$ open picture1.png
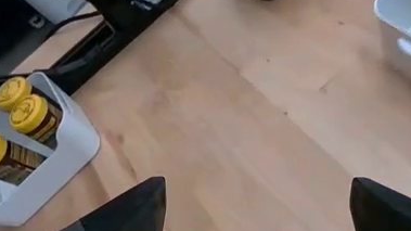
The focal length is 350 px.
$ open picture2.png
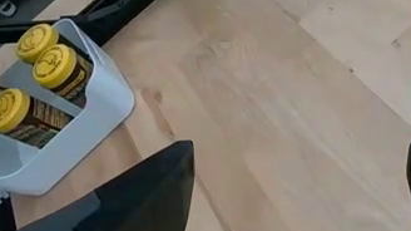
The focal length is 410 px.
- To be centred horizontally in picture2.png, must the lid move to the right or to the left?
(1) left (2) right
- 2
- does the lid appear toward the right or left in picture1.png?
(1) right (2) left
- 2
